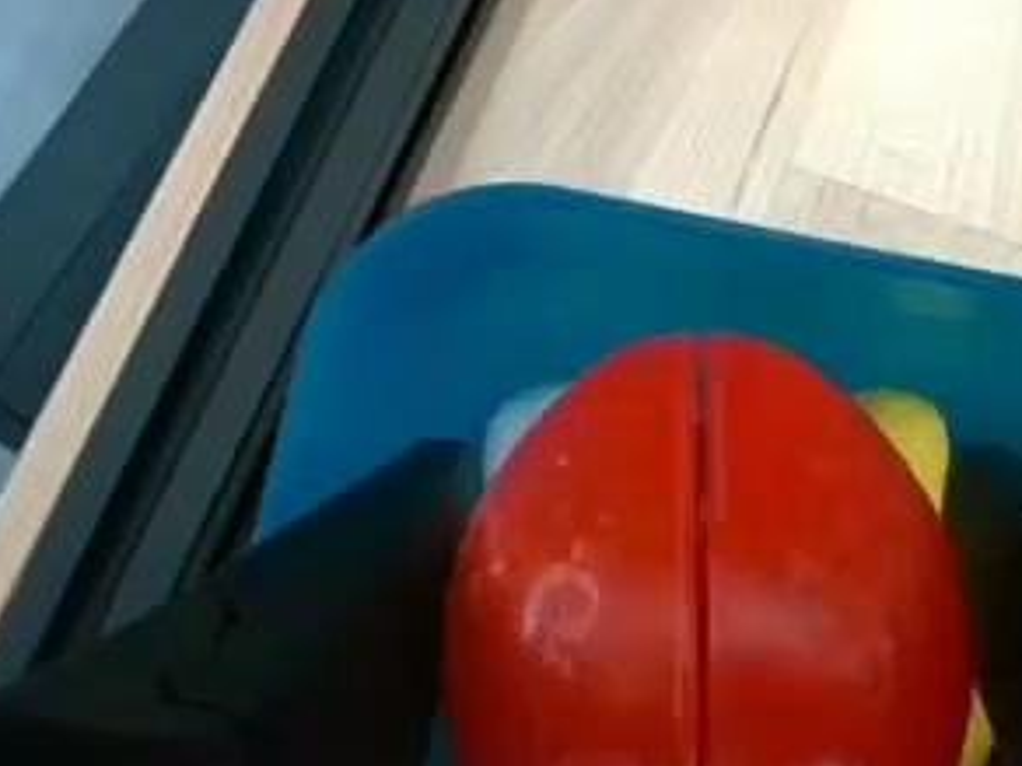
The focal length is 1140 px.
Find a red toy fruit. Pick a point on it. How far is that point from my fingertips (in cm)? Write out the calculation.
Where the fingertips would meet: at (714, 492), depth ≈ 11.0 cm
Red toy fruit: at (712, 631), depth ≈ 8.2 cm
Ahead = object depth - fingertip depth = 8.2 - 11.0 = -2.8 cm
Right of the fingertips ≈ -0.3 cm
Down from the fingertips ≈ 0.5 cm
Straight-line distance = sqrt(ahead^2 + right^2 + down^2) = sqrt((-2.8)^2 + (-0.3)^2 + 0.5^2) = 2.9 cm
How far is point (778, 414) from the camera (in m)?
0.093
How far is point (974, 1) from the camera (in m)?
0.182
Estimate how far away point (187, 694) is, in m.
0.060
